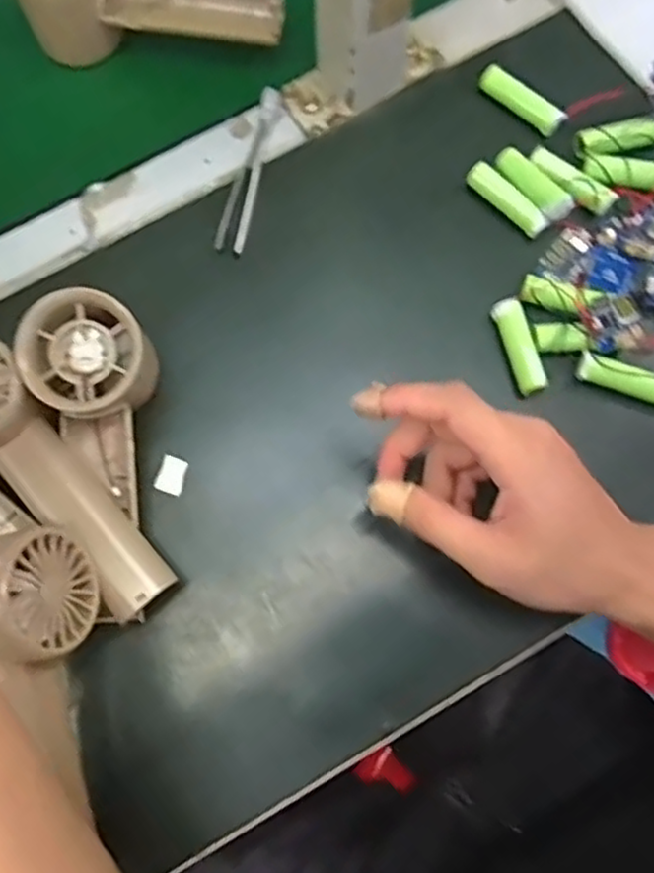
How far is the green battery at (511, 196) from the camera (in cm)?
38.8
